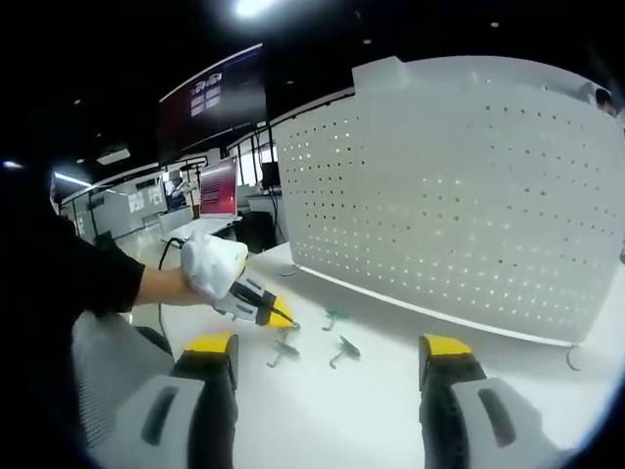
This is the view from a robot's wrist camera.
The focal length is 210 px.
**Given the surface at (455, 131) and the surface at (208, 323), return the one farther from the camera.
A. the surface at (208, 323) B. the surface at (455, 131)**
A.

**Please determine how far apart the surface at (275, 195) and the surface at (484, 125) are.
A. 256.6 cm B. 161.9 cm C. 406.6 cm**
A.

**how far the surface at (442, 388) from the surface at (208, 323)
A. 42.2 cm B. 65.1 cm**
A.

